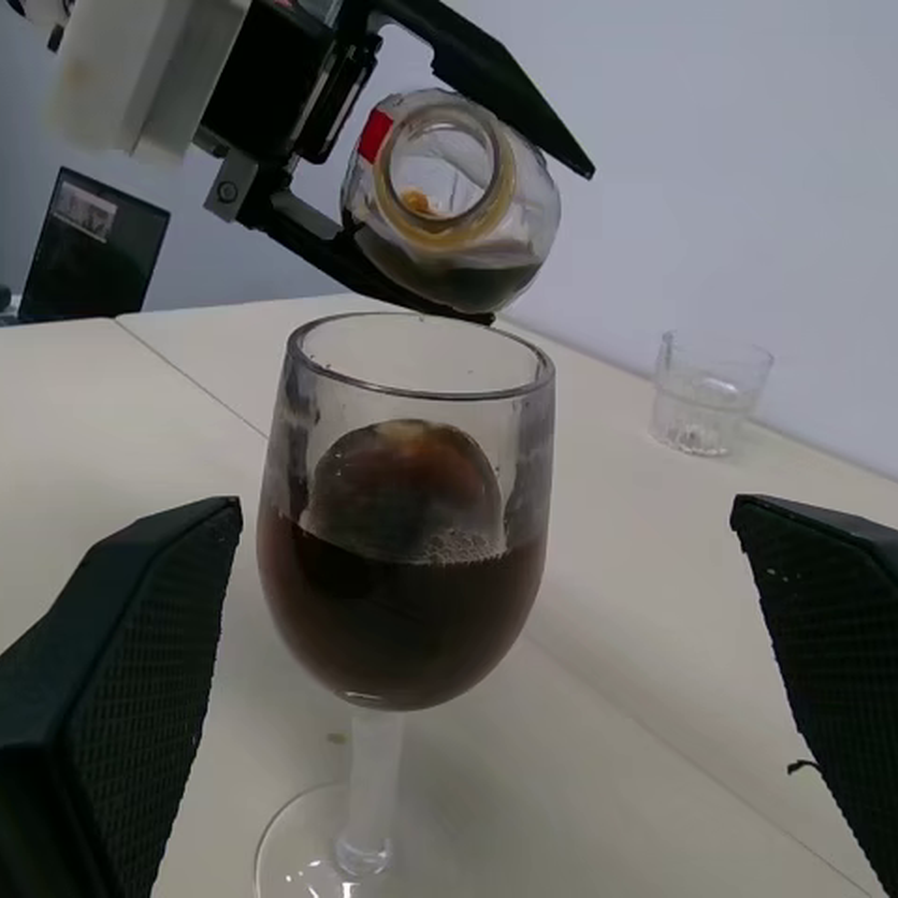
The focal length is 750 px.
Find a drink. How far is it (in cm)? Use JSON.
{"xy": [395, 635], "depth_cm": 16.2}
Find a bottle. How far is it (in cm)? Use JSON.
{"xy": [446, 148], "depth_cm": 17.9}
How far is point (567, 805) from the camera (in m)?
0.274
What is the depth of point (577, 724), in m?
0.314
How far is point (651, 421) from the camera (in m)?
0.636
